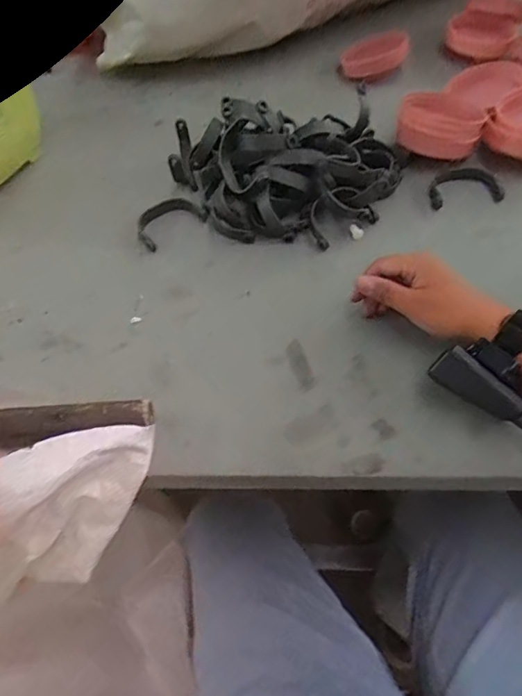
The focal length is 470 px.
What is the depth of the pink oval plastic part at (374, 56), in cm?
72.4
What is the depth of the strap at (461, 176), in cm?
53.0
